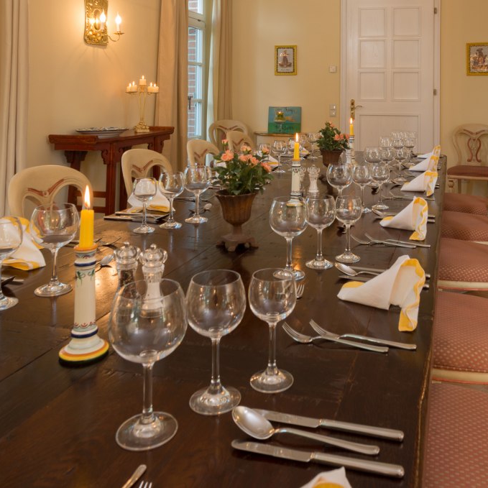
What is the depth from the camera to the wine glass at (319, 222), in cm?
178.9
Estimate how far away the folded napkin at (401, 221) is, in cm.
224.4
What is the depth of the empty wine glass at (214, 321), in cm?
97.9
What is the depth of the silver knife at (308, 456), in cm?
82.3
